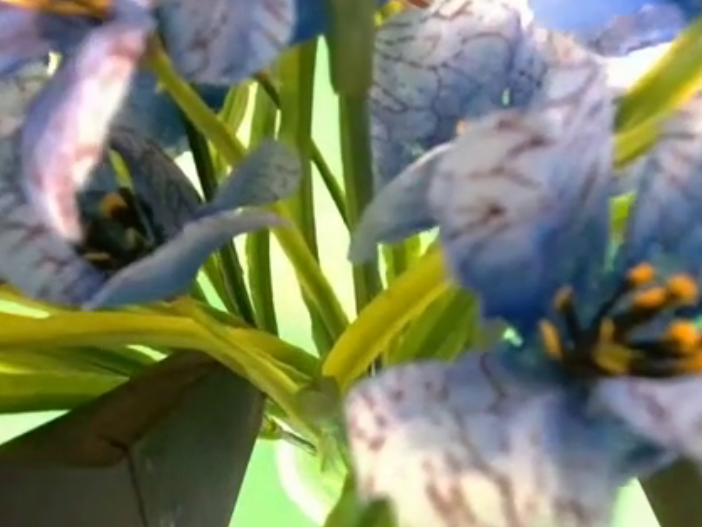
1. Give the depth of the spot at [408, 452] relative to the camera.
Looking through the camera, the spot at [408, 452] is about 6.7cm away.
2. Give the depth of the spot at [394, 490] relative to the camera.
Looking through the camera, the spot at [394, 490] is about 6.6cm away.
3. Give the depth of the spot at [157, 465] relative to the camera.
Looking through the camera, the spot at [157, 465] is about 6.5cm away.
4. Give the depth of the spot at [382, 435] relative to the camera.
Looking through the camera, the spot at [382, 435] is about 6.8cm away.
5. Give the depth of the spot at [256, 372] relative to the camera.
Looking through the camera, the spot at [256, 372] is about 9.6cm away.
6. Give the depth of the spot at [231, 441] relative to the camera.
Looking through the camera, the spot at [231, 441] is about 8.7cm away.
